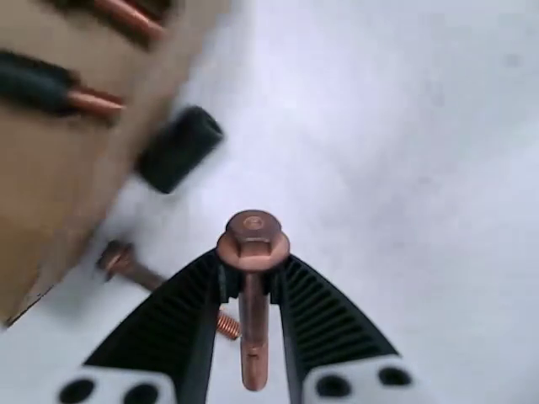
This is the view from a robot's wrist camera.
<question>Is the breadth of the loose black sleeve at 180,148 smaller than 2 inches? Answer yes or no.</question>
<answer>Yes</answer>
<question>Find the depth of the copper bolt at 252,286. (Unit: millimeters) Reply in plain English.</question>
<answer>The camera sees the copper bolt at 252,286 at a depth of 116 millimeters.</answer>
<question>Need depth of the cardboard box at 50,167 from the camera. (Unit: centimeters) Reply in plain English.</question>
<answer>In this image, the depth of the cardboard box at 50,167 is roughly 17.4 centimeters.</answer>
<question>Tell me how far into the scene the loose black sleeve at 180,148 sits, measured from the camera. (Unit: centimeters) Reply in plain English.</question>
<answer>Measured from the camera, the loose black sleeve at 180,148 is 15.4 centimeters away.</answer>
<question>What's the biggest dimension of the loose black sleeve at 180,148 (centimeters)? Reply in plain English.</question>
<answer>The overall length of the loose black sleeve at 180,148 works out to 4.0 centimeters.</answer>
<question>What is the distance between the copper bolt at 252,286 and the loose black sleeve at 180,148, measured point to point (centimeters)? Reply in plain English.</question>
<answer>The direct distance between the copper bolt at 252,286 and the loose black sleeve at 180,148 works out to 6.8 centimeters.</answer>
